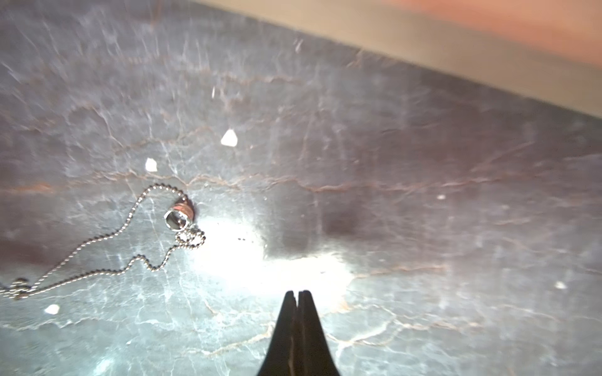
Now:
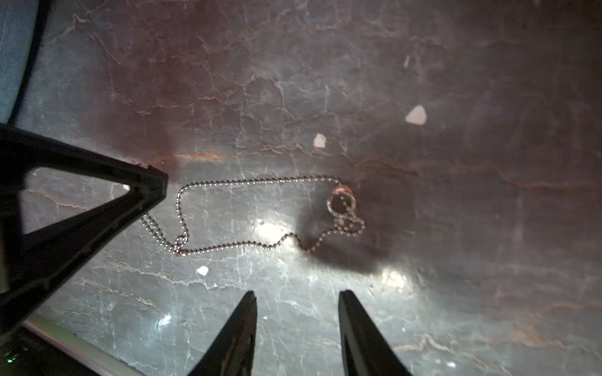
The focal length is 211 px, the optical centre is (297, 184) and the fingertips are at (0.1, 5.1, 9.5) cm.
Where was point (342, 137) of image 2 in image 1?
[171, 160]
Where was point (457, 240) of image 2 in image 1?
[279, 239]
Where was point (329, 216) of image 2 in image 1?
[171, 234]
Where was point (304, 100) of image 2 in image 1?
[129, 128]
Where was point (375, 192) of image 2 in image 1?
[208, 207]
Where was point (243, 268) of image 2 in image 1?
[97, 298]
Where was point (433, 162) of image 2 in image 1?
[249, 177]
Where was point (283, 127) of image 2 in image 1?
[113, 154]
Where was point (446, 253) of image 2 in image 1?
[273, 251]
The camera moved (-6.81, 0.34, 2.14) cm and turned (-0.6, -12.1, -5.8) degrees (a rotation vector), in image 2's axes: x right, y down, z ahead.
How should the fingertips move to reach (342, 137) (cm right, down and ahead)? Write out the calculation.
Same point in image 1: (171, 160)
Lens distortion: small
With the camera's turn undone = (171, 160) rotated by (0.6, 12.1, 5.8) degrees = (228, 151)
Disparity in x = 228 − 342 = -114 px
Pixels from centre = 228 − 297 = -69 px
Depth = (focal length × move right − pixels from centre × move ahead) ÷ disparity = (211 × (-6.81) − (-69) × 2.14) ÷ (-114) = (-1436.91 − (-147.66)) ÷ (-114) = -1289.25 ÷ (-114) = 11.3 cm
Right of the camera ≈ 2.4 cm
Down from the camera ≈ -2.3 cm
From the fingertips = (right, down, depth) − fingertips = (2.4, -2.3, 11.3) − (0.1, 5.1, 9.5) = (2.3, -7.4, 1.8) cm
Between the fingers? no
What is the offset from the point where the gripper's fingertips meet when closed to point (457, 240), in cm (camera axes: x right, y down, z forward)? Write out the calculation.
Same point in image 1: (279, 239)
Lens distortion: small
With the camera's turn undone = (279, 239) rotated by (0.6, 12.1, 5.8) degrees = (318, 237)
Disparity in x = 318 − 457 = -139 px
Pixels from centre = 318 − 297 = 21 px
Depth = (focal length × move right − pixels from centre × move ahead) ÷ disparity = (211 × (-6.81) − 21 × 2.14) ÷ (-139) = (-1436.91 − 44.94) ÷ (-139) = -1481.85 ÷ (-139) = 10.7 cm
Right of the camera ≈ 8.2 cm
Down from the camera ≈ 2.6 cm
From the fingertips = (right, down, depth) − fingertips = (8.2, 2.6, 10.7) − (0.1, 5.1, 9.5) = (8.1, -2.5, 1.2) cm
Between the fingers? no
